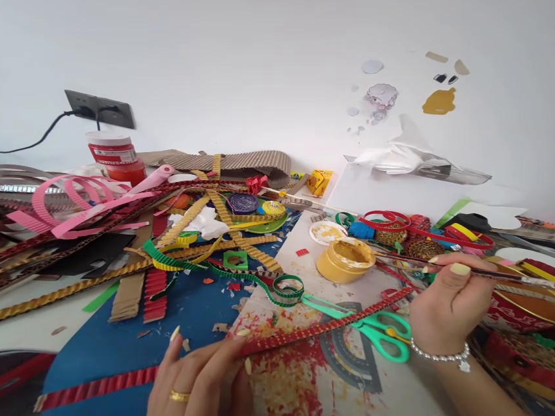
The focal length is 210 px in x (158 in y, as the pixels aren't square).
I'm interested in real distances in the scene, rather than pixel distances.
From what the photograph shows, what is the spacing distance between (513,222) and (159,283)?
30.39 inches

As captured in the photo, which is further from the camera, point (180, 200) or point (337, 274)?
point (180, 200)

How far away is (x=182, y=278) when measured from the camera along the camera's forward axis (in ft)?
0.88

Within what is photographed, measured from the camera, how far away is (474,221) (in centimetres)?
38.0

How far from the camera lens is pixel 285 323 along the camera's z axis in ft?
0.73

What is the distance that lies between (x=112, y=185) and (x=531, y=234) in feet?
2.99

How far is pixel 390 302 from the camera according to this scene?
0.23m

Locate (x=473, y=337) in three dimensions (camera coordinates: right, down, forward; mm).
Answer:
(238, 209, 238)

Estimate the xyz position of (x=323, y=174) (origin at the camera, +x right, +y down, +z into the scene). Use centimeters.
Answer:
(11.5, -11.0, 50.2)

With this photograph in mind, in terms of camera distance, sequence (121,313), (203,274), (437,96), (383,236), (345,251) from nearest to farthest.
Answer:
1. (121,313)
2. (203,274)
3. (345,251)
4. (383,236)
5. (437,96)

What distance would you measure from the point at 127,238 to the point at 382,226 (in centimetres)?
37.3

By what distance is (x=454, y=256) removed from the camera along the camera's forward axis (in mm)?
169

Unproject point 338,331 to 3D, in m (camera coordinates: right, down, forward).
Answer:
(0.067, 0.178, 0.223)

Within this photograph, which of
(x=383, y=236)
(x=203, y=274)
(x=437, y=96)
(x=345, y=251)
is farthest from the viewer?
(x=437, y=96)

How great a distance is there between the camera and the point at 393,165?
0.32 m

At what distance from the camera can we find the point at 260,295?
0.810ft

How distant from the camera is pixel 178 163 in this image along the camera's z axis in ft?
1.63

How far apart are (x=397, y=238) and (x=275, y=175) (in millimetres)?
356

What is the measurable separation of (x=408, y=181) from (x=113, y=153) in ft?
1.66

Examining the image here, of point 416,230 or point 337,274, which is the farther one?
point 416,230

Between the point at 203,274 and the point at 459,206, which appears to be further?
the point at 459,206

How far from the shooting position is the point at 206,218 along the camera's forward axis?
0.29 m

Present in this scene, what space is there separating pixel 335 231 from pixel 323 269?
0.344 feet
